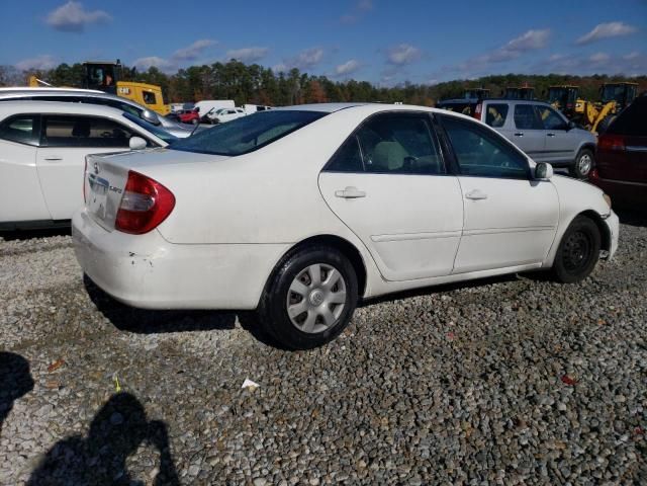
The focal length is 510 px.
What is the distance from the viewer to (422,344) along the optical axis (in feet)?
11.4

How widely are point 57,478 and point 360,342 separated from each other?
1.92 m

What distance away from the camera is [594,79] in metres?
74.2

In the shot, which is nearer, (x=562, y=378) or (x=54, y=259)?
(x=562, y=378)

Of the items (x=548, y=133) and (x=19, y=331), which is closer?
(x=19, y=331)

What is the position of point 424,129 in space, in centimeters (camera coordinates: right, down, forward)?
(74, -84, 377)

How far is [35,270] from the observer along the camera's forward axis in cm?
470

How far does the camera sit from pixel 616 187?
7.00 m

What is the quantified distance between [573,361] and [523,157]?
1749mm

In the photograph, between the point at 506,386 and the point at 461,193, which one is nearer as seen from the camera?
the point at 506,386

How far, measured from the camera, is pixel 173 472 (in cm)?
225

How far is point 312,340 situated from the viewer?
3279 mm

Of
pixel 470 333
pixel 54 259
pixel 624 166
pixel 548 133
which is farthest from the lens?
pixel 548 133

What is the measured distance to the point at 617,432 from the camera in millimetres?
2576

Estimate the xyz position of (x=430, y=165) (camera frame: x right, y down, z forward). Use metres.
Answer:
(0.77, -0.56, 3.69)

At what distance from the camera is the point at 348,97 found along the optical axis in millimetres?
74375

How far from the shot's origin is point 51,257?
16.7 ft

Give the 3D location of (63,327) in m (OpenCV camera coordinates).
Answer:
(-1.81, 0.59, 3.57)

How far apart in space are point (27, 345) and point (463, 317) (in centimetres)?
304

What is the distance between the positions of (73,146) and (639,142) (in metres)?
7.02

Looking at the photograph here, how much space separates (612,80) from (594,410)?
3306 inches

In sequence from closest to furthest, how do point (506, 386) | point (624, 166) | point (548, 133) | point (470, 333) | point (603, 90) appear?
1. point (506, 386)
2. point (470, 333)
3. point (624, 166)
4. point (548, 133)
5. point (603, 90)

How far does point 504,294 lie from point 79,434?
3.41 meters
